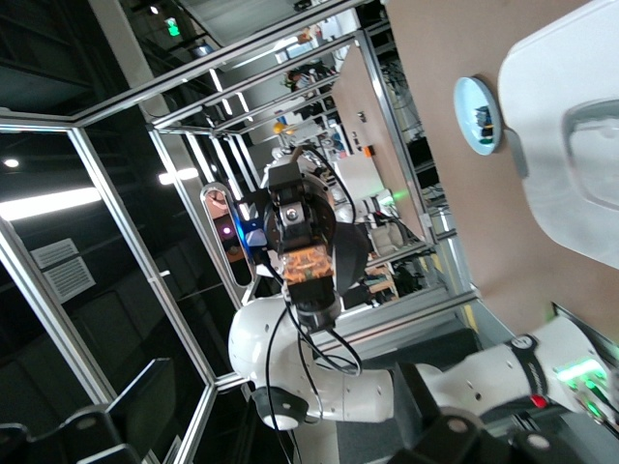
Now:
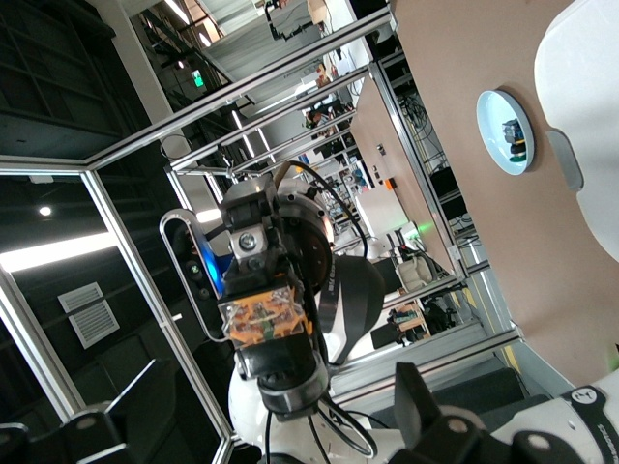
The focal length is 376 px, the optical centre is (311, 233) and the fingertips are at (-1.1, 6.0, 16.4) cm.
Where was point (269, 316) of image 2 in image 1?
[310, 264]
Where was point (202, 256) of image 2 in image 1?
[234, 220]
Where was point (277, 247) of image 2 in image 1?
[309, 218]
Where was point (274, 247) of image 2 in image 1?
[308, 218]
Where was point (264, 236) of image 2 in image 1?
[302, 210]
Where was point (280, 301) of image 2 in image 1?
[317, 254]
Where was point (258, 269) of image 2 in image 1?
[303, 233]
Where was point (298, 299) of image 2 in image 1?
[328, 253]
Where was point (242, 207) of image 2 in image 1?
[285, 189]
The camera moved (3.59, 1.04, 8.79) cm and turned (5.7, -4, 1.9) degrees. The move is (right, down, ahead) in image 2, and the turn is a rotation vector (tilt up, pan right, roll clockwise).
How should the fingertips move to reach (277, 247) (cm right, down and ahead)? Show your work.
Match in image 1: (309, 218)
Lens distortion: small
Corrected for the turn = (309, 218) rotated by (-5.7, 4, -1.9) degrees = (335, 255)
Shift in x = 335 - 277 = 58 px
Pixels from centre = 335 - 311 = 24 px
Depth = (focal length * move right - pixels from centre * move ahead) / shift = (376 * 3.59 - 24 * 8.79) / 58 = (1349.84 - 210.96) / 58 = 1138.88 / 58 = 19.6 cm
Right of the camera = (x - centre x) * depth / focal length = (277 - 311) * 19.6 / 376 = -1.8 cm
Down from the camera = (y - centre y) * depth / focal length = (247 - 233) * 19.6 / 376 = 0.7 cm
From the fingertips = (right, down, depth) - fingertips = (-1.8, 0.7, 19.6) - (-1.1, 6.0, 16.4) = (-0.7, -5.3, 3.2) cm
Would closing now pinch that exact spot? no
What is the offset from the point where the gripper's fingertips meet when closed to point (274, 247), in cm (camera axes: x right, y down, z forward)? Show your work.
Match in image 1: (308, 218)
Lens distortion: small
Corrected for the turn = (308, 218) rotated by (-5.7, 4, -1.9) degrees = (334, 255)
Shift in x = 334 - 274 = 60 px
Pixels from centre = 334 - 311 = 23 px
Depth = (focal length * move right - pixels from centre * move ahead) / shift = (376 * 3.59 - 23 * 8.79) / 60 = (1349.84 - 202.17) / 60 = 1147.67 / 60 = 19.1 cm
Right of the camera = (x - centre x) * depth / focal length = (274 - 311) * 19.1 / 376 = -1.9 cm
Down from the camera = (y - centre y) * depth / focal length = (247 - 233) * 19.1 / 376 = 0.7 cm
From the fingertips = (right, down, depth) - fingertips = (-1.9, 0.7, 19.1) - (-1.1, 6.0, 16.4) = (-0.8, -5.3, 2.7) cm
Would closing now pinch that exact spot? no
